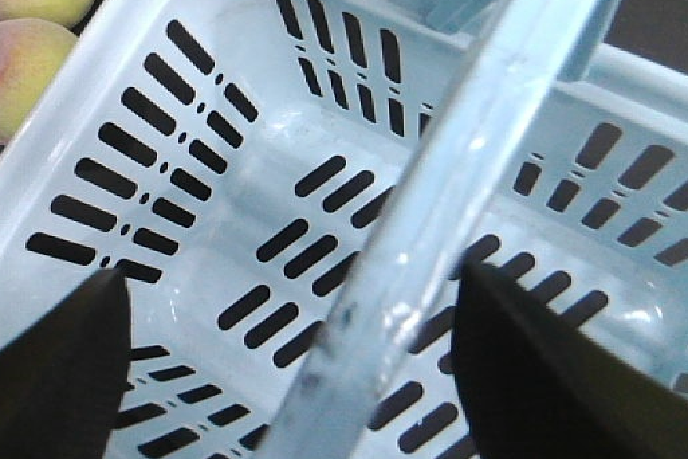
Which way to the handle at column 471, row 160 from the tool tip, left or right?
Answer:
right
